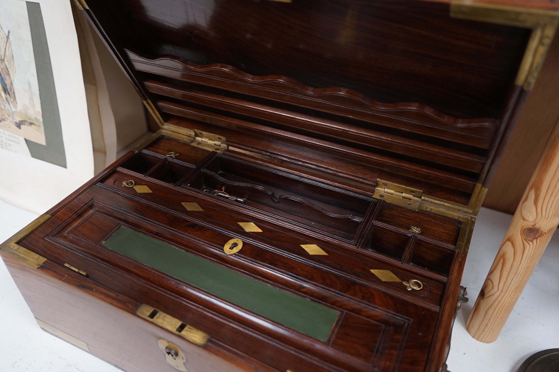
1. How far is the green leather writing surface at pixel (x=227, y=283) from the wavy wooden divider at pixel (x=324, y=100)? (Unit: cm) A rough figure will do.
20 centimeters.
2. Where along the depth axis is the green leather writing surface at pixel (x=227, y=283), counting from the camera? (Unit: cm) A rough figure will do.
50 centimeters.
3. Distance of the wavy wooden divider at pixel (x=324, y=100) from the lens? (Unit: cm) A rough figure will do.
51 centimeters.
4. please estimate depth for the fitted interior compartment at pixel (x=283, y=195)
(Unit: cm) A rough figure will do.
62 centimeters.
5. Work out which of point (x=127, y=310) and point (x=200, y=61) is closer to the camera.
Point (x=127, y=310).
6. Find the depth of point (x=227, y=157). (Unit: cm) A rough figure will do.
64 centimeters.
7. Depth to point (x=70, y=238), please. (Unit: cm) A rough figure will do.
54 centimeters.
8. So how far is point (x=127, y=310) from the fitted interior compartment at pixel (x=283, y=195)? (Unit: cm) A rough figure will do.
23 centimeters.
